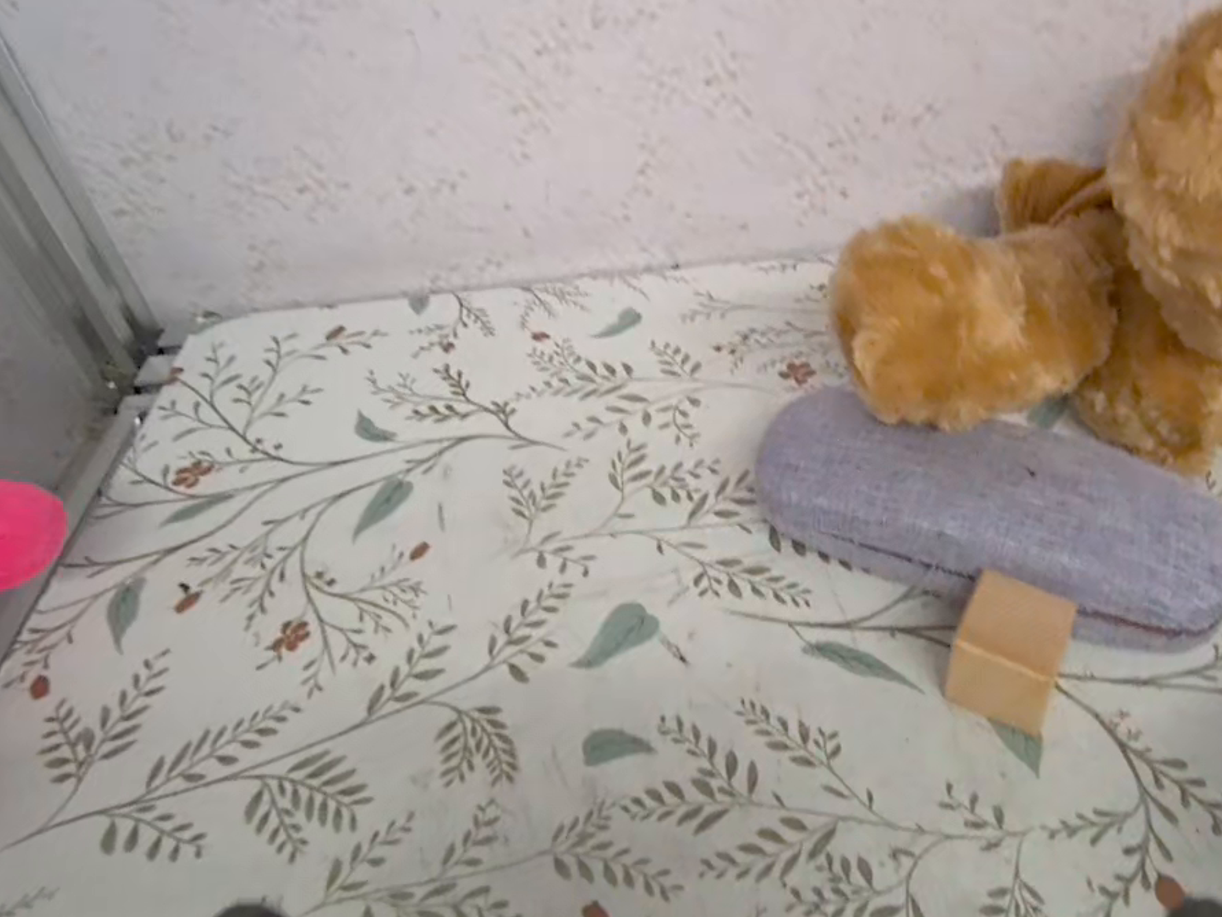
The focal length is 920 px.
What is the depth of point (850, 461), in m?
0.299
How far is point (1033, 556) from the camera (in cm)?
27.1
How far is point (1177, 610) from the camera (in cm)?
26.0
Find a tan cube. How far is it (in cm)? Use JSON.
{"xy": [1011, 645], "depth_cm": 25.7}
